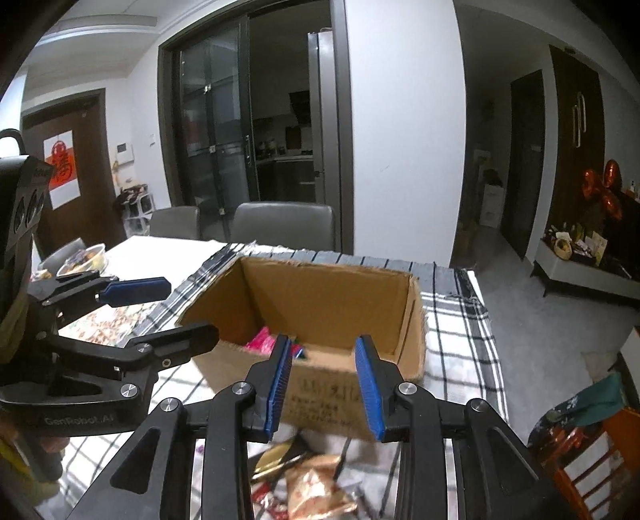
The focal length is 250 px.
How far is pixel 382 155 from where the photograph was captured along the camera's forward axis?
114.2cm

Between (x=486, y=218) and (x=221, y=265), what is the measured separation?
3.360 meters

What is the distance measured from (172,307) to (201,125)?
5.426ft

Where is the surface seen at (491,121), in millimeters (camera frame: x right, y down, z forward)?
(2265, -2089, 2258)

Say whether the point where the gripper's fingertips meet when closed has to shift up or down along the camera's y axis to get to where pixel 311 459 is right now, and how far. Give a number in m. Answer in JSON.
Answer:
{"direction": "down", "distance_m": 0.153}

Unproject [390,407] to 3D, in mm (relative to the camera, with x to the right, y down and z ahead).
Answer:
(22, 44, 72)

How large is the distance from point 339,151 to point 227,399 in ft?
4.684

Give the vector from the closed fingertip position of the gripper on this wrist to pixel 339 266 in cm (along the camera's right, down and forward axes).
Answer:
(1.7, -4.7, 16.4)

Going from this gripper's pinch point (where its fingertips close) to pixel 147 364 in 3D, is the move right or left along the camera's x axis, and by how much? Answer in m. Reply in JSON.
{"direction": "left", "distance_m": 0.078}

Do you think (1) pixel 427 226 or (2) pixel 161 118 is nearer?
(1) pixel 427 226

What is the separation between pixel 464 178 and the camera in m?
1.088

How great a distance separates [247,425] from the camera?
0.065 m

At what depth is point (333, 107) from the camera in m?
1.165

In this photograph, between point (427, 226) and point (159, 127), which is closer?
point (427, 226)

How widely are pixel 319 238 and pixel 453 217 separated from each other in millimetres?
891

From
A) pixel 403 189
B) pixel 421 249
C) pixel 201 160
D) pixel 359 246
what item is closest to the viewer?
pixel 403 189

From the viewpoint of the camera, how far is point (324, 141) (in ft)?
4.571

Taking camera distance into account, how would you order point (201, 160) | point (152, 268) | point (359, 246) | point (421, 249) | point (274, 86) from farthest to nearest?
point (274, 86), point (201, 160), point (359, 246), point (421, 249), point (152, 268)

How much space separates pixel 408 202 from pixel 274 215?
806mm

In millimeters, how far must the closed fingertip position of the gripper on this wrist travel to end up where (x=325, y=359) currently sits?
239

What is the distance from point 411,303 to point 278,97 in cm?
383.6

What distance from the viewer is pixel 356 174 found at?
4.087 feet

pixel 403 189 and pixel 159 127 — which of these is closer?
pixel 403 189

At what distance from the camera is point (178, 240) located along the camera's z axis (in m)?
0.839

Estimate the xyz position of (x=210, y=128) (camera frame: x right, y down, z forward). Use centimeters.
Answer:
(-83.3, -108.1, 143.5)

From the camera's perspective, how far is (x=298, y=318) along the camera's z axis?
1.156ft

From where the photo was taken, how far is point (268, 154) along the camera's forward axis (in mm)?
3477
